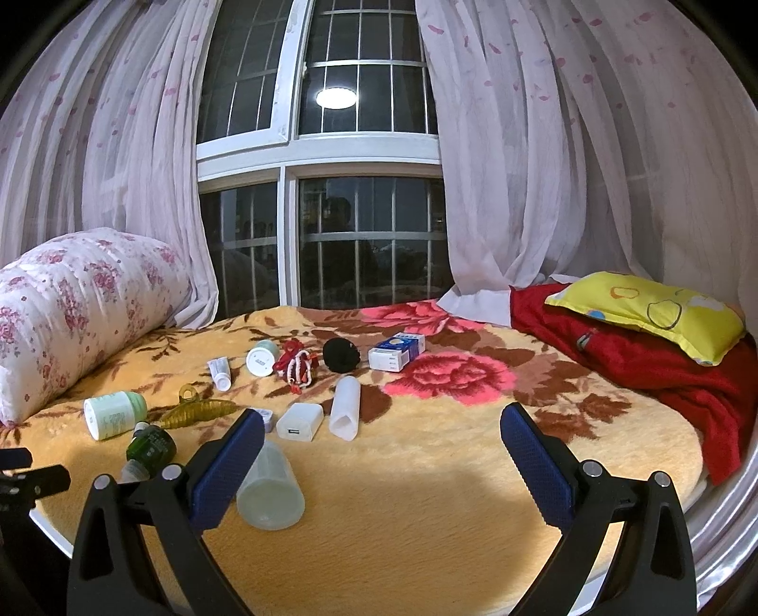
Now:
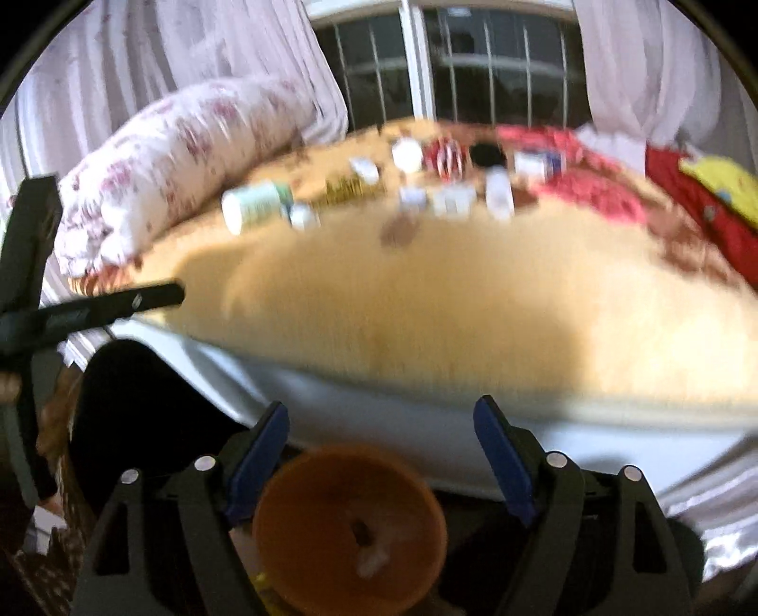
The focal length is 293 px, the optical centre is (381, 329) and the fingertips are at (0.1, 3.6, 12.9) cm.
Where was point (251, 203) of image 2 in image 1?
[106, 414]
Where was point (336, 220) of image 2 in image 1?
[180, 447]
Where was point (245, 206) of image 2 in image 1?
[100, 416]
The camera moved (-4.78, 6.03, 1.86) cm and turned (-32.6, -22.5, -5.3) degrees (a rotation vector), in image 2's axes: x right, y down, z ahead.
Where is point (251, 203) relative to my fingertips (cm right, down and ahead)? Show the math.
In image 1: (106, 414)
Lens distortion: too large to triangulate
Depth by eye ≈ 27.1 cm
Right of the camera ≈ -14.0 cm
Down from the camera ≈ -13.5 cm
Offset = (right, down, depth) − fingertips = (-14.0, -13.5, 27.1) − (0.1, 3.6, 12.9) = (-14.1, -17.1, 14.2) cm
Between the fingers? no
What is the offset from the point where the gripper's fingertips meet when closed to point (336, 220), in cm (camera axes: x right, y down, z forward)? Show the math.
In image 1: (180, 447)
Lens distortion: too large to triangulate
Depth by eye ≈ 26.2 cm
Right of the camera ≈ -4.4 cm
Down from the camera ≈ -10.3 cm
Offset = (right, down, depth) − fingertips = (-4.4, -10.3, 26.2) − (0.1, 3.6, 12.9) = (-4.5, -13.9, 13.3) cm
Between the fingers? no
